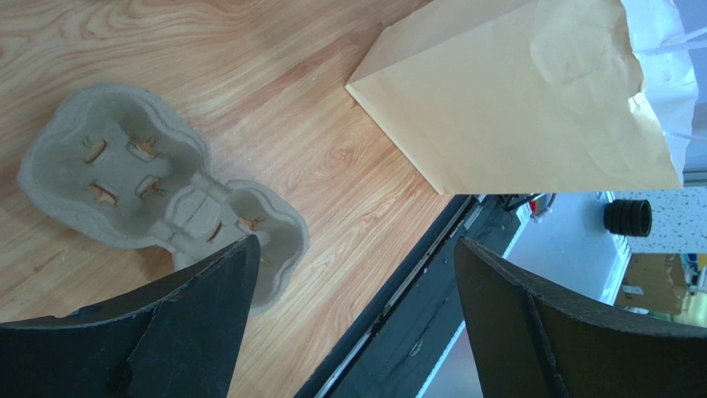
The pulp cup carrier near [157, 194]: still ahead of the fingertips after they advance 75 mm in the direction they face? yes
You're trying to reach the pulp cup carrier near [157, 194]. Move left or right? left
